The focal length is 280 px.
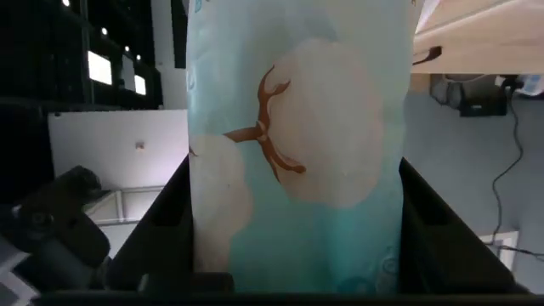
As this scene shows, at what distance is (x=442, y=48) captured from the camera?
0.422m

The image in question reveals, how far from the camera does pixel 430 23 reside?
0.343m

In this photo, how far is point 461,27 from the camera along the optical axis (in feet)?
1.035

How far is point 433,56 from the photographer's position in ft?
1.542
